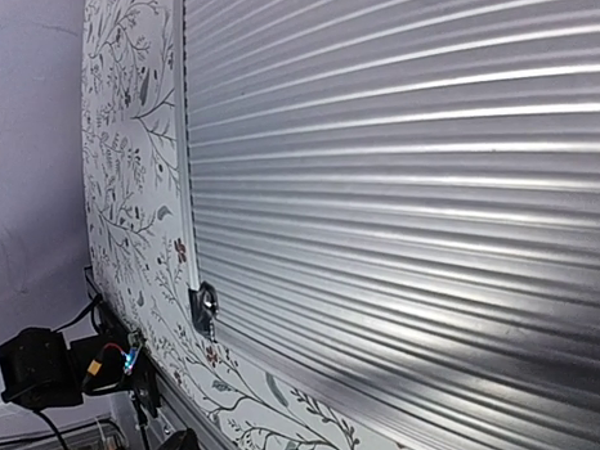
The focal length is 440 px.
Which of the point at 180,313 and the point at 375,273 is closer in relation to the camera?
the point at 375,273

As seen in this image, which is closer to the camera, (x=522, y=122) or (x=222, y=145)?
(x=522, y=122)

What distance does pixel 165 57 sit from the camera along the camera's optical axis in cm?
28.9

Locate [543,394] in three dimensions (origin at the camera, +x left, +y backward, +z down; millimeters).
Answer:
(-35, -53, 25)

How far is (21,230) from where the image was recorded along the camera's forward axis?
0.572 meters

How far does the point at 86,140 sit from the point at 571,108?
1.904 ft

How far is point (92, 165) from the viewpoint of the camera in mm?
515

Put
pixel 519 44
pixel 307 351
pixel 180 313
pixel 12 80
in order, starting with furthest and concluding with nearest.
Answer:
pixel 12 80 → pixel 180 313 → pixel 307 351 → pixel 519 44

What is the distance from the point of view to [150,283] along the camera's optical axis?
37.7cm

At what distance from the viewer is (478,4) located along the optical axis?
53 mm

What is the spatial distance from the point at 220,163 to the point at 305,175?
33 mm

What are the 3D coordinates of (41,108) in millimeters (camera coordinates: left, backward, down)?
(382, -557, -171)

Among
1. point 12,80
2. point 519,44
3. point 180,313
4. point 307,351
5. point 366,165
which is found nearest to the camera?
point 519,44

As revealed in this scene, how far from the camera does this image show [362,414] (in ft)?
0.273

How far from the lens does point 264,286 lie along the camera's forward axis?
10.4cm

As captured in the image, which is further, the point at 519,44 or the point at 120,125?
the point at 120,125

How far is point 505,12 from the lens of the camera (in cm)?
5.0

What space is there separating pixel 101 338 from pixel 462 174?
19.66 inches

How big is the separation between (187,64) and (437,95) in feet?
0.279

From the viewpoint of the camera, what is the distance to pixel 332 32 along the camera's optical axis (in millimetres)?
76

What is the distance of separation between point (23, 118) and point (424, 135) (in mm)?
654

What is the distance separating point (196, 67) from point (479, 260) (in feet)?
0.308

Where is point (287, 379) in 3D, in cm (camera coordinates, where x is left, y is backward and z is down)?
(0.3, -10.2, 3.8)
